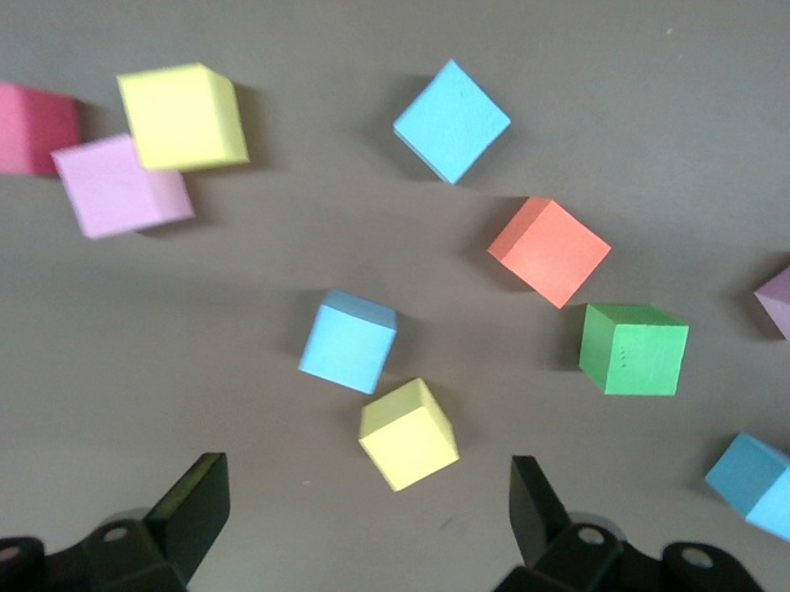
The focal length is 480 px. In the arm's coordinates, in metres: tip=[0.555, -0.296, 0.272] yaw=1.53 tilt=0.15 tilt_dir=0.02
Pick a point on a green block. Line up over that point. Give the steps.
Green block: pixel (632, 342)
Where the gripper would land: (384, 298)
Offset right in the picture ~ 0.200 m
Offset up in the picture ~ -0.027 m
Picture right, in the arm's axes = (cos(yaw), sin(yaw)) = (cos(1.53), sin(1.53)) = (0.041, 0.999)
Picture up, in the arm's axes = (-sin(yaw), cos(yaw)) = (-0.999, 0.041)
Move = offset right * picture right + offset up * picture up = 0.200 * (0.041, 0.999) + (-0.027) * (-0.999, 0.041) = (0.035, 0.199) m
New position = tip + move = (0.555, -0.296) + (0.035, 0.199) = (0.590, -0.097) m
Length of the move = sqrt(0.035**2 + 0.199**2) = 0.202 m
Lined up before the move (within 0.02 m)? 0.202 >= 0.02, so no
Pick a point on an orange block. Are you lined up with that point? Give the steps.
Orange block: pixel (544, 246)
Where the gripper would land: (384, 298)
Offset right in the picture ~ 0.124 m
Offset up in the picture ~ 0.052 m
Picture right, in the arm's axes = (cos(yaw), sin(yaw)) = (cos(1.53), sin(1.53)) = (0.041, 0.999)
Picture up, in the arm's axes = (-sin(yaw), cos(yaw)) = (-0.999, 0.041)
Move = offset right * picture right + offset up * picture up = 0.124 * (0.041, 0.999) + 0.052 * (-0.999, 0.041) = (-0.047, 0.126) m
New position = tip + move = (0.555, -0.296) + (-0.047, 0.126) = (0.508, -0.170) m
Length of the move = sqrt((-0.047)**2 + 0.126**2) = 0.134 m
Lined up (within 0.02 m)? 0.134 >= 0.02, so no
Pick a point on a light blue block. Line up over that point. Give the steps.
Light blue block: pixel (451, 122)
Where the gripper would land: (384, 298)
Offset right in the picture ~ 0.052 m
Offset up in the picture ~ 0.141 m
Picture right, in the arm's axes = (cos(yaw), sin(yaw)) = (cos(1.53), sin(1.53)) = (0.041, 0.999)
Picture up, in the arm's axes = (-sin(yaw), cos(yaw)) = (-0.999, 0.041)
Move = offset right * picture right + offset up * picture up = 0.052 * (0.041, 0.999) + 0.141 * (-0.999, 0.041) = (-0.139, 0.058) m
New position = tip + move = (0.555, -0.296) + (-0.139, 0.058) = (0.416, -0.238) m
Length of the move = sqrt((-0.139)**2 + 0.058**2) = 0.151 m
Lined up before the move (within 0.02 m)? 0.151 >= 0.02, so no
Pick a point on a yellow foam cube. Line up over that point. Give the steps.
Yellow foam cube: pixel (407, 438)
Where the gripper would land: (384, 298)
Offset right in the picture ~ 0.017 m
Offset up in the picture ~ -0.109 m
Picture right, in the arm's axes = (cos(yaw), sin(yaw)) = (cos(1.53), sin(1.53)) = (0.041, 0.999)
Picture up, in the arm's axes = (-sin(yaw), cos(yaw)) = (-0.999, 0.041)
Move = offset right * picture right + offset up * picture up = 0.017 * (0.041, 0.999) + (-0.109) * (-0.999, 0.041) = (0.110, 0.013) m
New position = tip + move = (0.555, -0.296) + (0.110, 0.013) = (0.665, -0.283) m
Length of the move = sqrt(0.110**2 + 0.013**2) = 0.111 m
Lined up before the move (within 0.02 m)? 0.111 >= 0.02, so no
